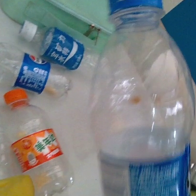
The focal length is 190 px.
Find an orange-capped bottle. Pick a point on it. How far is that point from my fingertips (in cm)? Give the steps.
Where the fingertips would meet: at (125, 183), depth ≈ 9.4 cm
Orange-capped bottle: at (40, 148), depth ≈ 25.0 cm
Forward = object depth - fingertip depth = 25.0 - 9.4 = 15.6 cm
Right of the fingertips ≈ -11.0 cm
Down from the fingertips ≈ 1.1 cm
Straight-line distance = √(forward² + right² + down²) = √(15.6² + (-11.0)² + 1.1²) = 19.1 cm
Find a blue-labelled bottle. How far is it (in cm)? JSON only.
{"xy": [26, 70], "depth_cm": 28.2}
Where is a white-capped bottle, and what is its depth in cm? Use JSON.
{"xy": [59, 46], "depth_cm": 35.0}
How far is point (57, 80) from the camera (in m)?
0.315
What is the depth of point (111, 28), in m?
0.441
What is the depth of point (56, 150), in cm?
26.4
